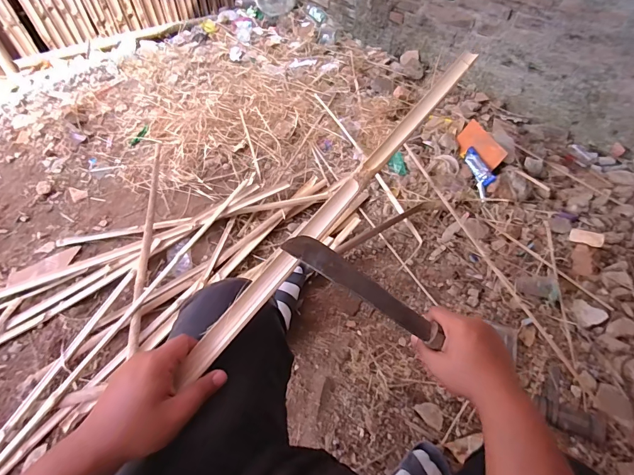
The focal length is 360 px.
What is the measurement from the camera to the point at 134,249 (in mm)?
1034

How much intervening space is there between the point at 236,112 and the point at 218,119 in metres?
0.069

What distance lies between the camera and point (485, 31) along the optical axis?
1.360 metres

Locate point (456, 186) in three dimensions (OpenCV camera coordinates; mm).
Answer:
(442, -162, 1137)

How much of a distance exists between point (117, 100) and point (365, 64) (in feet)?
3.563

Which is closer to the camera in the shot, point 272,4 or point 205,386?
point 205,386

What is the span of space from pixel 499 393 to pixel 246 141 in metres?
1.137

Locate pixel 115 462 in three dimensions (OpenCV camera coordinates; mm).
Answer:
(-178, 199, 337)

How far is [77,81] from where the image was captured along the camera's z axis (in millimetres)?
1553

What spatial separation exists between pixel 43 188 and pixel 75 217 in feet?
0.625

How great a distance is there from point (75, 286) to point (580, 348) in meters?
1.289

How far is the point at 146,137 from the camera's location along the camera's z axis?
1.314 m

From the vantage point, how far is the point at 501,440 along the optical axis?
0.364 m

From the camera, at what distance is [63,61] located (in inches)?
62.54

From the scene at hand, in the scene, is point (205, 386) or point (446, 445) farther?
point (446, 445)

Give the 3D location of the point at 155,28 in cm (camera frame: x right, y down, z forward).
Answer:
(-82.1, -106.9, 182.0)

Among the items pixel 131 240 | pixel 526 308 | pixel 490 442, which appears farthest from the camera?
pixel 131 240

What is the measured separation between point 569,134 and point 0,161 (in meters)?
2.098

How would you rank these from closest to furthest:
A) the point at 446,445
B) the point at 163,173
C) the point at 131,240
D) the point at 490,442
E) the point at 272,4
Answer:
the point at 490,442 < the point at 446,445 < the point at 131,240 < the point at 163,173 < the point at 272,4

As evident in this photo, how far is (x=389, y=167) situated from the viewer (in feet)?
3.908

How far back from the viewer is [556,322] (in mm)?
934

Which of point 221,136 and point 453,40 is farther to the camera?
point 453,40

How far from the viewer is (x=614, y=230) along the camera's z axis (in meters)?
1.066
